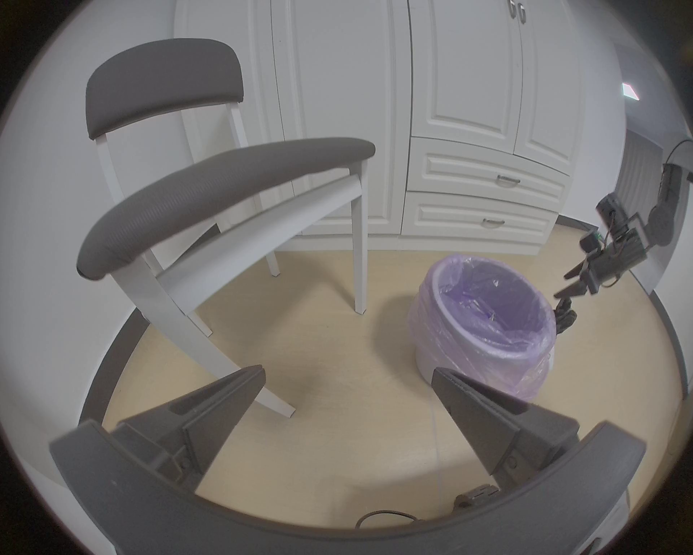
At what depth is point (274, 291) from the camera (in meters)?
0.643

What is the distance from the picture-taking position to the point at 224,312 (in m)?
0.577

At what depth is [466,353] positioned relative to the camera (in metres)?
0.222

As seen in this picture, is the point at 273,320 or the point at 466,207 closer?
the point at 273,320

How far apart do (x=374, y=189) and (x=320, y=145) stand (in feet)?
1.582

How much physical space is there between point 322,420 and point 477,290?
43.5 centimetres

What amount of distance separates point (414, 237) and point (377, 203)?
218 millimetres

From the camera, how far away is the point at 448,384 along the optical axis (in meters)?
0.072

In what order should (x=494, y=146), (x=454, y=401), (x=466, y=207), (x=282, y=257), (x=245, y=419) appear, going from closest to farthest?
(x=454, y=401) < (x=245, y=419) < (x=494, y=146) < (x=466, y=207) < (x=282, y=257)

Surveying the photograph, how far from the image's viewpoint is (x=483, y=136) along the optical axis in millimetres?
434

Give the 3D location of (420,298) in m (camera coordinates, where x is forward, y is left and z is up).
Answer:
(0.320, -0.132, -0.035)

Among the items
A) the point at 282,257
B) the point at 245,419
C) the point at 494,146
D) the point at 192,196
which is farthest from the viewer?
the point at 282,257

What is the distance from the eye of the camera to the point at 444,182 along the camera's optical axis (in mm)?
564

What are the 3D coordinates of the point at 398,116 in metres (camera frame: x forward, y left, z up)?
(0.442, -0.158, 0.487)

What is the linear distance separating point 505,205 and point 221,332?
1.137 m

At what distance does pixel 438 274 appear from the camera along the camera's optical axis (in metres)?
0.311

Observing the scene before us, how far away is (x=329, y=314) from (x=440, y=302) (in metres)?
0.355

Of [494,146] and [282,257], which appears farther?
[282,257]

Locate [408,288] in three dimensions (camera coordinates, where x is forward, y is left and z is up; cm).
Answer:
(61.6, -20.9, -3.5)

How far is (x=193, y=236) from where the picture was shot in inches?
30.73

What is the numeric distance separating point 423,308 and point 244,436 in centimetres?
46.5

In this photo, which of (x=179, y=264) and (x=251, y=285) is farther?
(x=251, y=285)

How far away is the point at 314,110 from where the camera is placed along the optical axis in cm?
44.3
